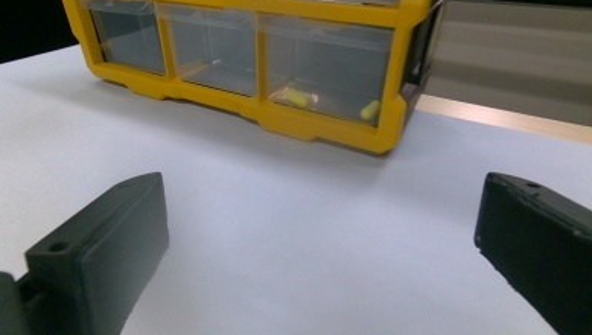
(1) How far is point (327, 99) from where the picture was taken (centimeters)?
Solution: Close to 29.1 centimeters.
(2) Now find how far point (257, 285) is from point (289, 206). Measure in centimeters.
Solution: Straight line: 6.8 centimeters.
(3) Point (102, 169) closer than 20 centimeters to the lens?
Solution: No.
